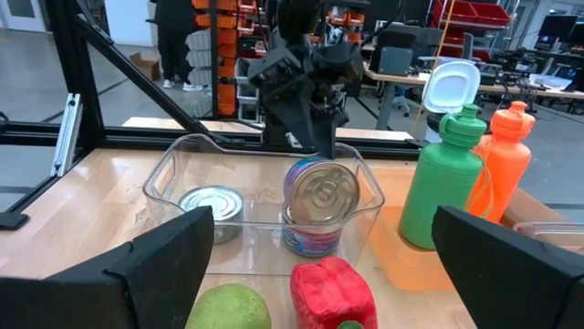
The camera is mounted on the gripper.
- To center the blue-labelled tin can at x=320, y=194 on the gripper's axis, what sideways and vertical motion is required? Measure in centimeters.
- right: 1.9 centimetres and down: 9.2 centimetres
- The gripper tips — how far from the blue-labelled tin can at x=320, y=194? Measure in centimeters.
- 22.8 centimetres
